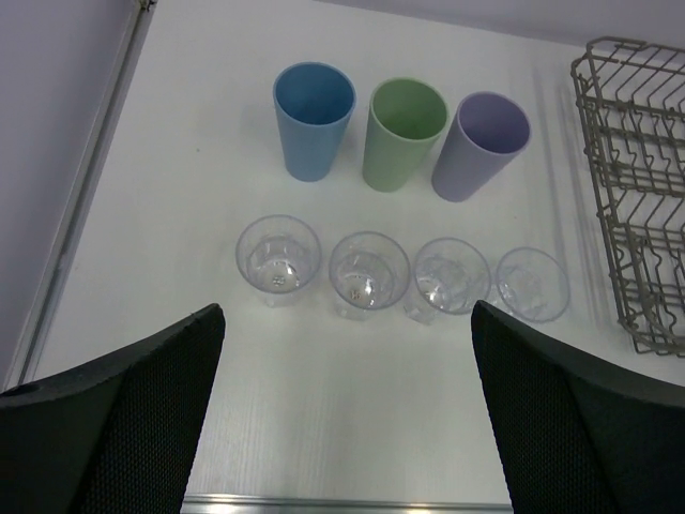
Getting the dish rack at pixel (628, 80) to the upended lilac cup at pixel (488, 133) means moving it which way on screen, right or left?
Left.

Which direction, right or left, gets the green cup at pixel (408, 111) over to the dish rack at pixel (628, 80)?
Right.

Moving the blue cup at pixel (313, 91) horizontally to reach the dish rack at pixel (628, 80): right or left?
Right.

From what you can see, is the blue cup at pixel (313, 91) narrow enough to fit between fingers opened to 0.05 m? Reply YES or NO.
NO.

